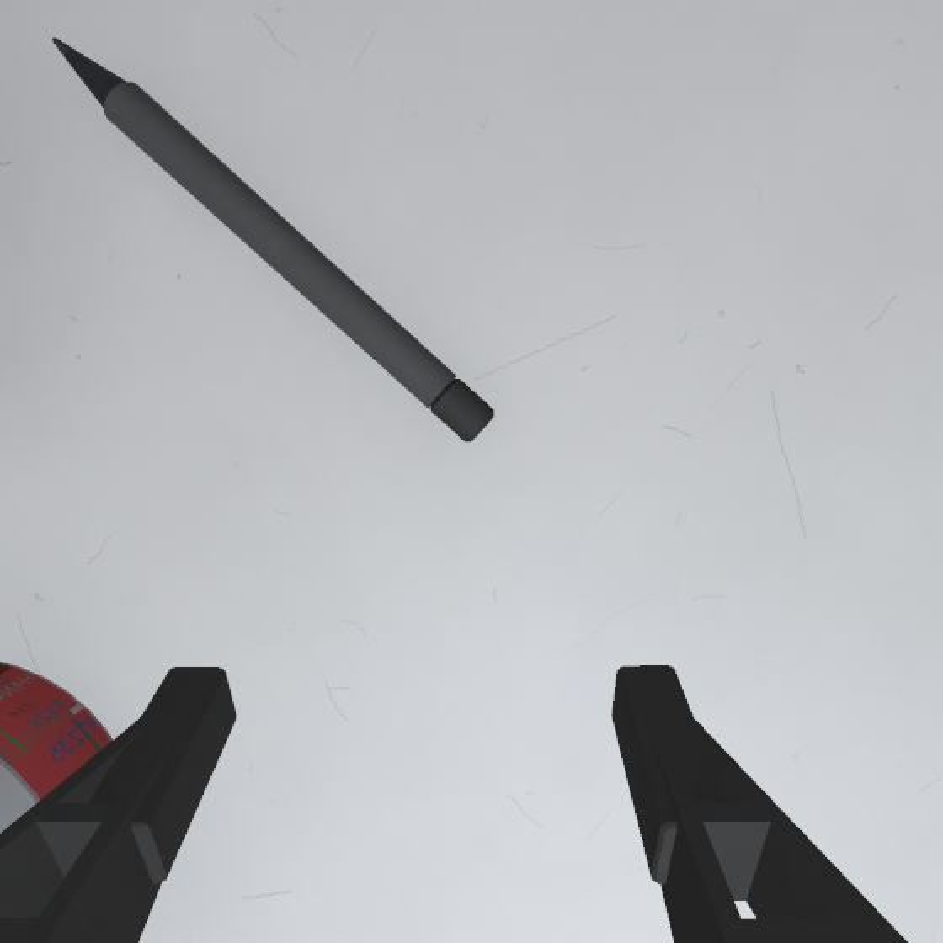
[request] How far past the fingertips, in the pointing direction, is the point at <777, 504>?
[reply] 0.057 m
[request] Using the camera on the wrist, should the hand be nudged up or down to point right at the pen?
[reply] up
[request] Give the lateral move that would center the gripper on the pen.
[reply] 0.034 m left
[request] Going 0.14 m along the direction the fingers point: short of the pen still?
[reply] no
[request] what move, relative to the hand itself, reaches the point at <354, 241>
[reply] 0.020 m left; 0.064 m up; 0.080 m forward
